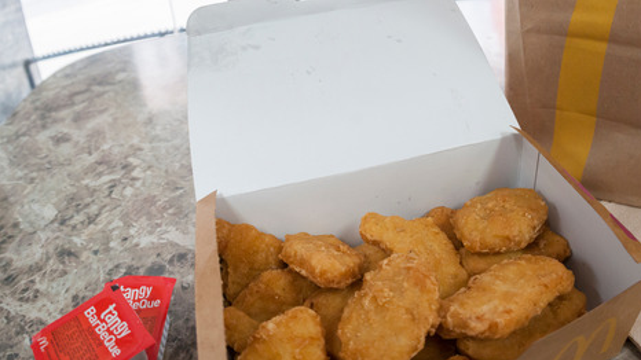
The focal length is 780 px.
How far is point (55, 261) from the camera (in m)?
0.446
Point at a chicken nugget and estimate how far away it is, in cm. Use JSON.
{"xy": [504, 297], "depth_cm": 34.6}
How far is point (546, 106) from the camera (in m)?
0.448
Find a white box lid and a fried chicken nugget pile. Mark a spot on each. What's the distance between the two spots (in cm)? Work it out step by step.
White box lid: at (333, 83), depth ~ 44.6 cm
Fried chicken nugget pile: at (392, 301), depth ~ 34.9 cm
Offset in the image plane ~ 11.5 cm
Depth offset = 44.6 - 34.9 = 9.7 cm
Total distance = sqrt(offset in the image plane**2 + depth offset**2) = sqrt(11.5**2 + 9.7**2) = 15.0 cm
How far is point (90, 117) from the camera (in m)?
0.580
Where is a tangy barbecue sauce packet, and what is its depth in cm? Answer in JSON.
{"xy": [92, 348], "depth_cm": 34.5}
